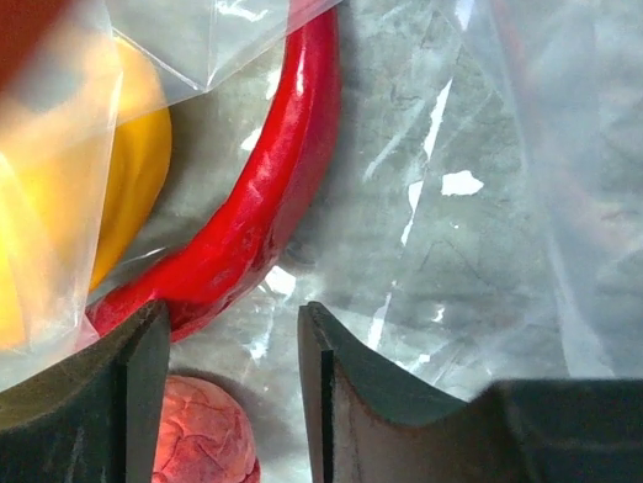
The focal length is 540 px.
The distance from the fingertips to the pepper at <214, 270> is 0.7 inches.
